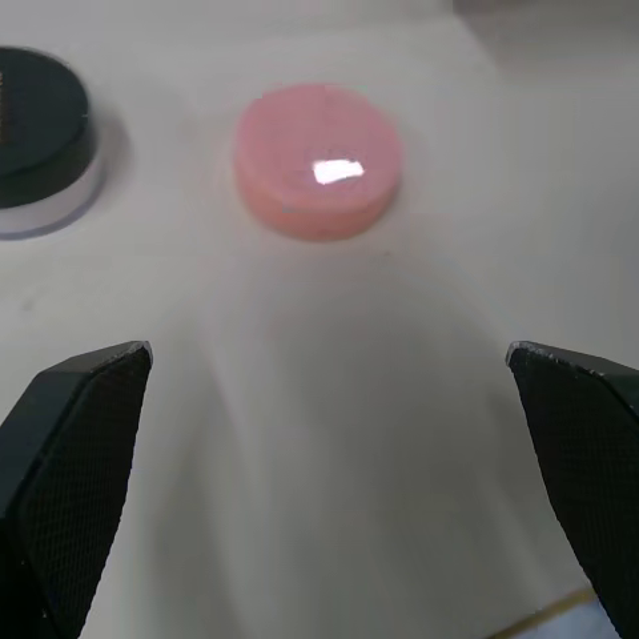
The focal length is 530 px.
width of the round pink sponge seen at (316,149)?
5.7 cm.
